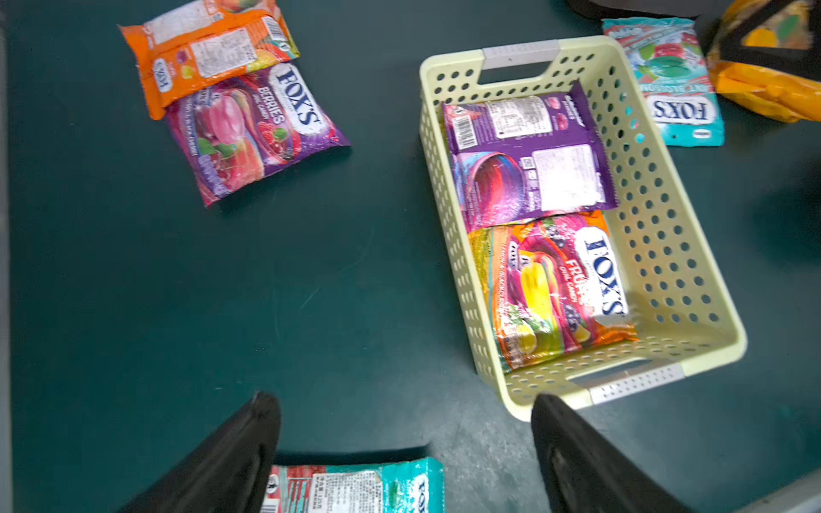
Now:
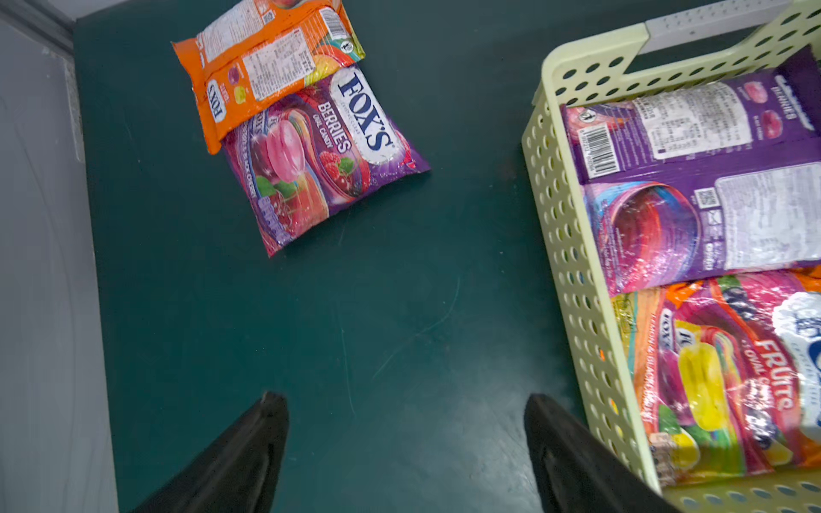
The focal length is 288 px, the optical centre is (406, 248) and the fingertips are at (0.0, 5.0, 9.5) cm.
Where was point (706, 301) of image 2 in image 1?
[537, 236]
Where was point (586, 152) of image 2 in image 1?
[457, 133]
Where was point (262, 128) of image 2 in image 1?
[206, 101]
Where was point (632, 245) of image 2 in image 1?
[485, 192]
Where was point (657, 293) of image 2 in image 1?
[506, 230]
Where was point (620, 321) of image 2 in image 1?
[482, 249]
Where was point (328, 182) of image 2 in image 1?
[264, 146]
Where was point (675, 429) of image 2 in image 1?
[520, 322]
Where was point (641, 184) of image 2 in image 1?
[489, 153]
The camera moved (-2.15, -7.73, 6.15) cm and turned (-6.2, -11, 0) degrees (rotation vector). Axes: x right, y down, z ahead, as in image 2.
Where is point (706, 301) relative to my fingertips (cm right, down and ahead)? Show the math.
Match in image 1: (537, 236)
Lens distortion: small
Without the rotation = (537, 236) rotated by (6.2, 11, 0) degrees = (613, 201)
Disparity in y = 201 - 301 = -100 px
Pixels from centre = 201 - 248 = -47 px
Depth = (focal length * move down - pixels from centre * move ahead) / disparity = (288 * (-7.73) - (-47) * 6.15) / (-100) = (-2226.24 - (-289.05)) / (-100) = -1937.19 / (-100) = 19.4 cm
Right of the camera ~ 20.3 cm
Down from the camera ~ 3.3 cm
From the fingertips = (right, down, depth) - fingertips = (20.3, 3.3, 19.4) - (0.0, 5.0, 9.5) = (20.3, -1.7, 9.9) cm
Would closing now pinch that exact spot? no
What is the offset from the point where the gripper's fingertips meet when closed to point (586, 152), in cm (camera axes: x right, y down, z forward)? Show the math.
Match in image 1: (457, 133)
Lens distortion: small
Without the rotation = (457, 133) rotated by (6.2, 11, 0) degrees = (521, 87)
Disparity in x = 521 - 586 = -65 px
Pixels from centre = 521 - 406 = 115 px
Depth = (focal length * move right - pixels from centre * move ahead) / disparity = (288 * (-2.15) - 115 * 6.15) / (-65) = (-619.2 - 707.25) / (-65) = -1326.45 / (-65) = 20.4 cm
Right of the camera ~ 12.8 cm
Down from the camera ~ -6.4 cm
From the fingertips = (right, down, depth) - fingertips = (12.8, -6.4, 20.4) - (0.0, 5.0, 9.5) = (12.8, -11.4, 10.9) cm
Would closing now pinch that exact spot? no
